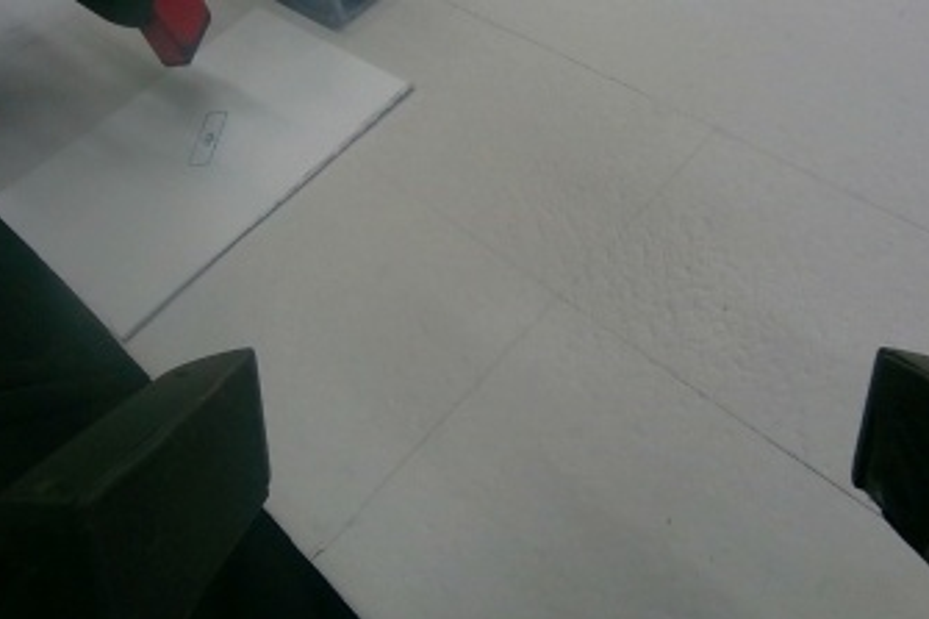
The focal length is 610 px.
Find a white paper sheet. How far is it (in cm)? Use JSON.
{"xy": [140, 204], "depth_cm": 23.7}
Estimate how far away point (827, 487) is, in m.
0.162
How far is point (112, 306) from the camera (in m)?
0.214
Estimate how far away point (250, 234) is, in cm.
22.4
